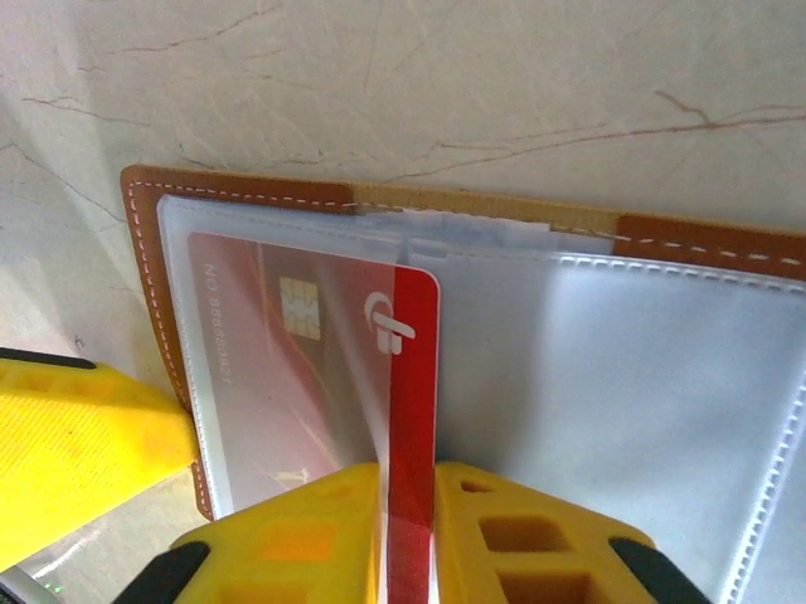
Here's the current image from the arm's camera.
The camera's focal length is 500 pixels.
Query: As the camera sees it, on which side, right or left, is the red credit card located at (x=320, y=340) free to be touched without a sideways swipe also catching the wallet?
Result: left
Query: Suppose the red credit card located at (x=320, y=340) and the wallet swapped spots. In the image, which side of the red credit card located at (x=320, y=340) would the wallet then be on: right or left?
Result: left
